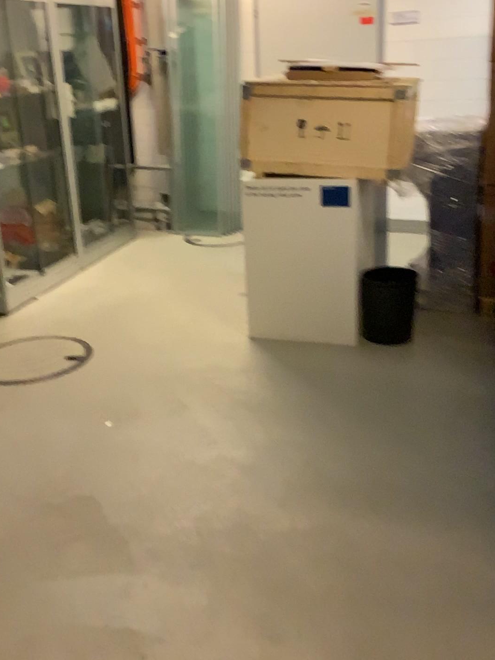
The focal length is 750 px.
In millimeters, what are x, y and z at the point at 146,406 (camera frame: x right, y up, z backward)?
(-455, -343, -3382)

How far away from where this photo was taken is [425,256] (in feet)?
14.6

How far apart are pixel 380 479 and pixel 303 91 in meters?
1.92

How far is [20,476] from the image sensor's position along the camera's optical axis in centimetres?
287

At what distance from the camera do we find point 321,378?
3.60 metres

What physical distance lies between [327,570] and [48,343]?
2.35 meters

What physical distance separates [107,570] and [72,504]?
1.31 feet

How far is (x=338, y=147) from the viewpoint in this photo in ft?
11.9

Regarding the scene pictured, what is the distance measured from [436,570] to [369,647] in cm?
38

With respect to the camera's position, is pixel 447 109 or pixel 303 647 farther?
pixel 447 109

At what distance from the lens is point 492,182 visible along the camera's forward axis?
3.91 meters

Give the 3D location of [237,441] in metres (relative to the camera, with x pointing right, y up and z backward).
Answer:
(-0.04, -0.45, -3.04)

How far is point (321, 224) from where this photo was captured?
3803mm

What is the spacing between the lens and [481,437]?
3.00 m

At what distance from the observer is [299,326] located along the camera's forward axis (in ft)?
13.1

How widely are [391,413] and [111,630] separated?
1.56 m

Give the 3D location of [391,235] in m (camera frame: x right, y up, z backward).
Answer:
(0.88, 0.58, -4.55)

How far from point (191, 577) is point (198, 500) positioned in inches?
15.7

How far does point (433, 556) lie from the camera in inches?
92.1
